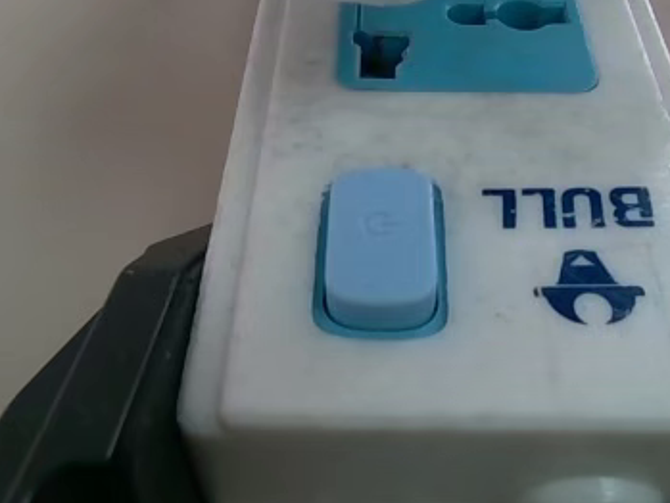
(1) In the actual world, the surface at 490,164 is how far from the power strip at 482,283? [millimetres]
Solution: About 16 millimetres
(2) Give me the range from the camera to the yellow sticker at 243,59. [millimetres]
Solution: I can't spot any yellow sticker.
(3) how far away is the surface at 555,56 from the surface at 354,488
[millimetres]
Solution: About 58 millimetres
